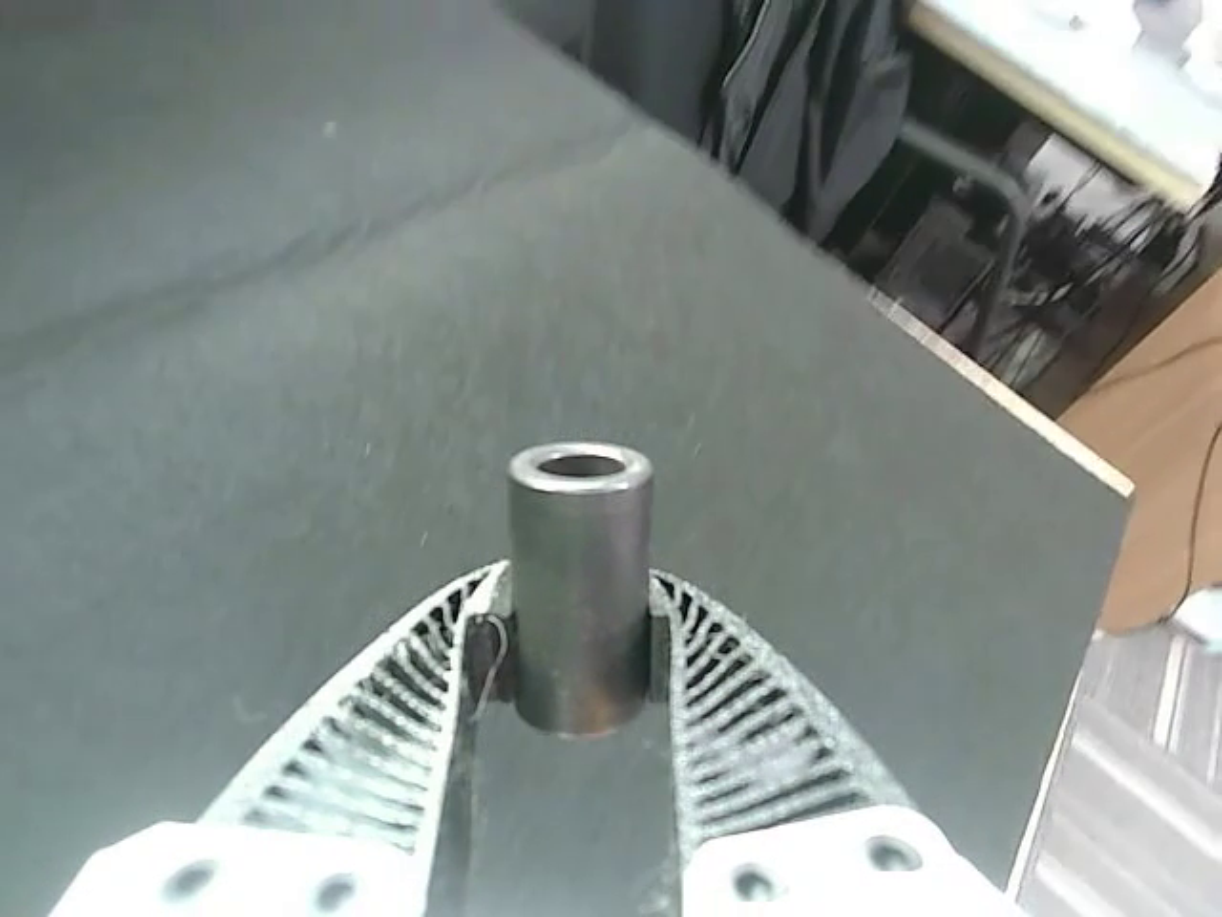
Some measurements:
Q: Looking at this photo, is the black mat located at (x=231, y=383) or the grey sleeve farther from where the picture was taken? Return JSON.
A: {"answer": "black mat"}
Q: Looking at the grey sleeve, how wide is it? In mm, please. A rough figure will do. Return JSON.
A: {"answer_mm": 19}
Q: how long the grey sleeve is? In mm, please. A rough figure will do. Return JSON.
A: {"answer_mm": 42}
